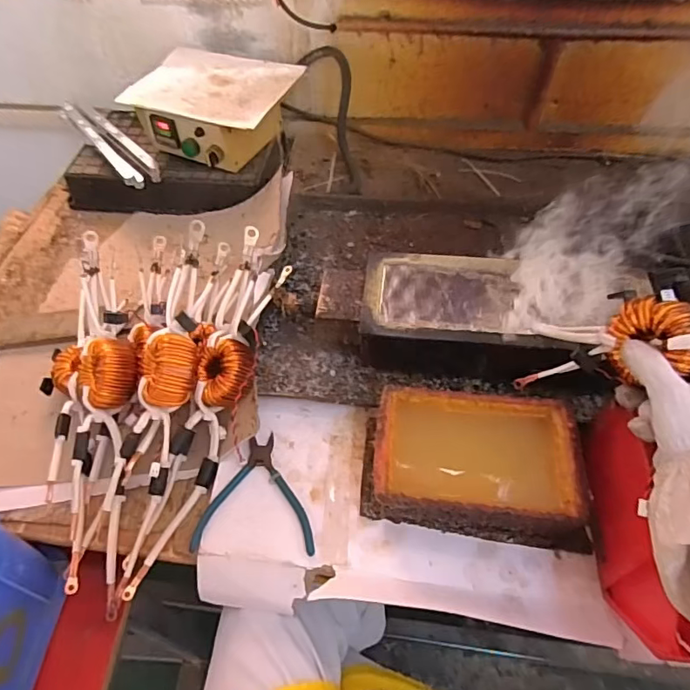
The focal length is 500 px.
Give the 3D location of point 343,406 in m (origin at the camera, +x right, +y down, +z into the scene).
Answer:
(-0.002, 0.075, 0.609)

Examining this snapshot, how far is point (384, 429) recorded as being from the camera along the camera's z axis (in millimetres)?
522

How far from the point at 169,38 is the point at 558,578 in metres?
1.016

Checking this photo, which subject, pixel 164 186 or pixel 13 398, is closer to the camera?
pixel 13 398

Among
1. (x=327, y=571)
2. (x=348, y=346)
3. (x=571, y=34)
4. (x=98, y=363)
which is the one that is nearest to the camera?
(x=327, y=571)

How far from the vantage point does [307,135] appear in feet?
3.165

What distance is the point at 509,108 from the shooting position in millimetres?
928

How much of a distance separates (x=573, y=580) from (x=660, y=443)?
16.9 centimetres

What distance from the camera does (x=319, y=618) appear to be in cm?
52.3

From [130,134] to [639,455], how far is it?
926 mm

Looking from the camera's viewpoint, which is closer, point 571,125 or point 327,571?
point 327,571

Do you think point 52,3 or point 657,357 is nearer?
point 657,357

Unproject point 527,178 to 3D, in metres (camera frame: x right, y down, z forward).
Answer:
(0.323, -0.295, 0.917)

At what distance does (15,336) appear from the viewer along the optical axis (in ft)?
2.306

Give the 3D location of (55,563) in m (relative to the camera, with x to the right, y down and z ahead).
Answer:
(-0.326, 0.246, 0.549)

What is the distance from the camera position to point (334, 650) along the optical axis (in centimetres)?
51.3

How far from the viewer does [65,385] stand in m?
0.615

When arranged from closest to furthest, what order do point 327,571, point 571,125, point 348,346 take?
point 327,571 < point 348,346 < point 571,125

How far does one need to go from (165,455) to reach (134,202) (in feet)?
1.623

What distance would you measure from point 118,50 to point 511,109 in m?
0.722

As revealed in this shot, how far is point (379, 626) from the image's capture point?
0.777 metres

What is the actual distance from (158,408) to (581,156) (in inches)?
34.02

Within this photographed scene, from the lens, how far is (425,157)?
934mm
